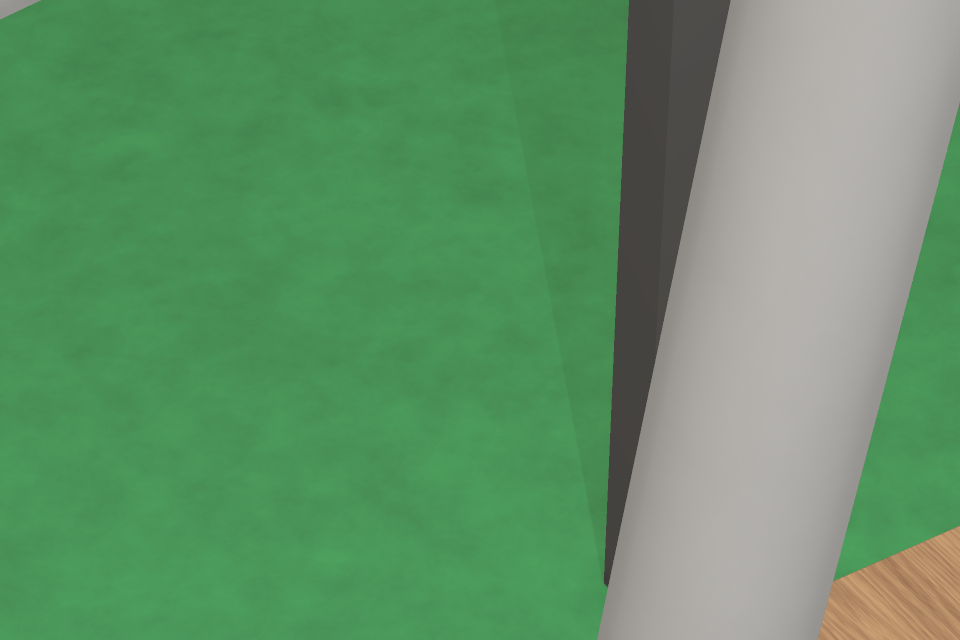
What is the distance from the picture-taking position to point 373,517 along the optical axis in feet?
9.841

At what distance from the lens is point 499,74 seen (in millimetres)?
3538

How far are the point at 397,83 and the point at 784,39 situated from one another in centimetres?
246.6

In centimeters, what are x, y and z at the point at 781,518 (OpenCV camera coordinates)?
(10.4, 6.9, 118.2)

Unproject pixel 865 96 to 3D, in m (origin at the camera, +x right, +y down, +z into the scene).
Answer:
(0.121, -0.070, 1.072)

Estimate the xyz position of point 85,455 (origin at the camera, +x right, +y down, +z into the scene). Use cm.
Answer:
(-35.4, 12.2, 306.1)

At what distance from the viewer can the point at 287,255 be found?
329.4 cm

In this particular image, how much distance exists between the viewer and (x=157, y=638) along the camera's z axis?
2.878m

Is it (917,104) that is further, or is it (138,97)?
(138,97)

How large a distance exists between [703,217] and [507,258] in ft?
7.095

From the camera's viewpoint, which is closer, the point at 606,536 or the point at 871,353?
the point at 871,353

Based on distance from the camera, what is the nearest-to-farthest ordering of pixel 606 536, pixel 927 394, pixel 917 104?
pixel 917 104 < pixel 606 536 < pixel 927 394

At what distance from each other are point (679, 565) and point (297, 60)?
2.391 meters

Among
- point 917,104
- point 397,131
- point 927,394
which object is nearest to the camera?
point 917,104

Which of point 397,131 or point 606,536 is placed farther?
point 397,131

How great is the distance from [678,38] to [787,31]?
1.465 m

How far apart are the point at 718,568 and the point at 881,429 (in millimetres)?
1922

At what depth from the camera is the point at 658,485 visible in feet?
3.932

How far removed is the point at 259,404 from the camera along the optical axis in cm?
311.9

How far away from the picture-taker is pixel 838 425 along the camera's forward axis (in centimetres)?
116.3

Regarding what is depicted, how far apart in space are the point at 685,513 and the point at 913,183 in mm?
158

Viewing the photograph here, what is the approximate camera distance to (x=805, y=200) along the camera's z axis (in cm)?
109.8

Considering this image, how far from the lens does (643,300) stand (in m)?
2.697
